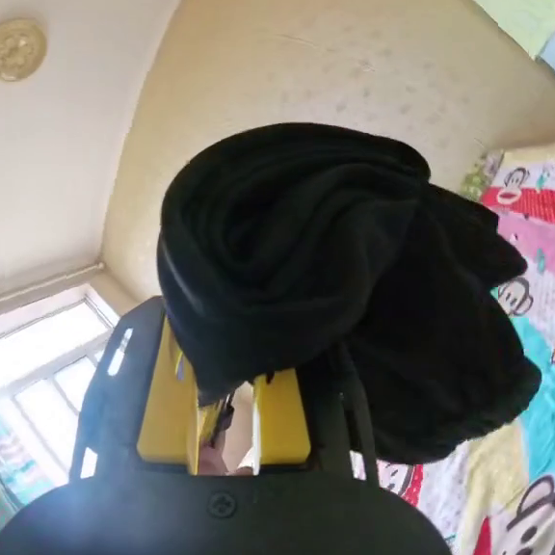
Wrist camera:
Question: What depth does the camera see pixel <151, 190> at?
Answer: 7.6 feet

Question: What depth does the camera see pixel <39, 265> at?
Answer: 7.0 feet

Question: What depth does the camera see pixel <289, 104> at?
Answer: 5.5 feet

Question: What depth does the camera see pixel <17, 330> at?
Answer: 6.2 feet

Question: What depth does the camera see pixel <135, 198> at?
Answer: 8.0 feet

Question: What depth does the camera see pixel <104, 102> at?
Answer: 5.8 feet

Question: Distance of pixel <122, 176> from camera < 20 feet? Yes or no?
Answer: yes

